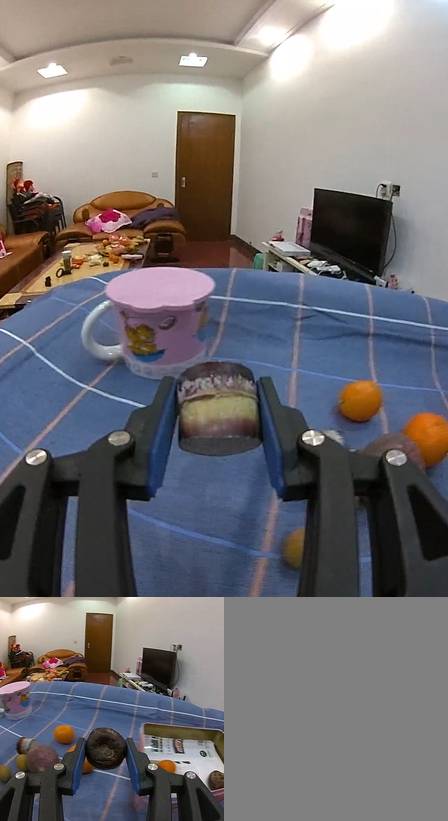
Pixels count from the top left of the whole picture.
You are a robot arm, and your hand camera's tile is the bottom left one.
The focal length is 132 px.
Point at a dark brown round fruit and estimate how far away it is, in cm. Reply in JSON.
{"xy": [106, 749], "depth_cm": 10.4}
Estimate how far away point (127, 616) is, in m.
2.79
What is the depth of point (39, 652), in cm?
365.7
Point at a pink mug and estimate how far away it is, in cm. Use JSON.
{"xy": [15, 701], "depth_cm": 27.9}
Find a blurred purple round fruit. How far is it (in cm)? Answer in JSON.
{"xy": [41, 758], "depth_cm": 15.1}
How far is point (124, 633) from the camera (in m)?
3.11
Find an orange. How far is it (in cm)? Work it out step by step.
Location: (63, 734)
Edges: (64, 724), (64, 744)
Size in pixels = 744 − 724 = 20 px
Real size ≈ 3.8 cm
Depth = focal length × real size / size in pixels = 132 × 3.8 / 20 = 25.1 cm
